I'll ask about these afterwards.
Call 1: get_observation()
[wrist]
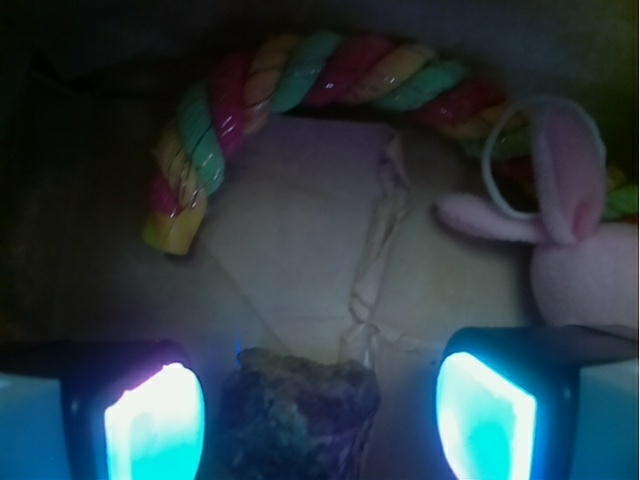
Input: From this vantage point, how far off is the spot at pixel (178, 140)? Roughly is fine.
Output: 9 cm
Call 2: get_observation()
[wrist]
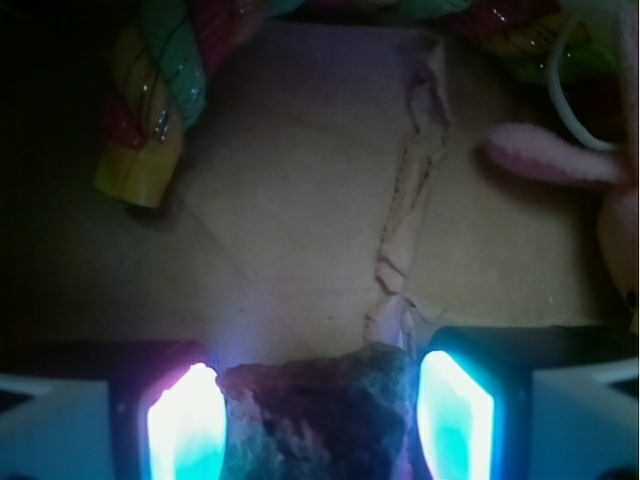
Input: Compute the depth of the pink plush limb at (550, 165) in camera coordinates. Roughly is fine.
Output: 7 cm
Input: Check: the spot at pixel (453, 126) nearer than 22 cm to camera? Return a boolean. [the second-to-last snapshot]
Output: True
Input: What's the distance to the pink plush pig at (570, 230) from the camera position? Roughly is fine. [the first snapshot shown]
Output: 8 cm
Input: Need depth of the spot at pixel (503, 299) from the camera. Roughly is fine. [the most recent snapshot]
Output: 7 cm
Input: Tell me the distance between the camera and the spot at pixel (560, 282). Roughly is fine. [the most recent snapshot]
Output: 7 cm
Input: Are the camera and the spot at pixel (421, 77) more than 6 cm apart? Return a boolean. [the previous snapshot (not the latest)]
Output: True
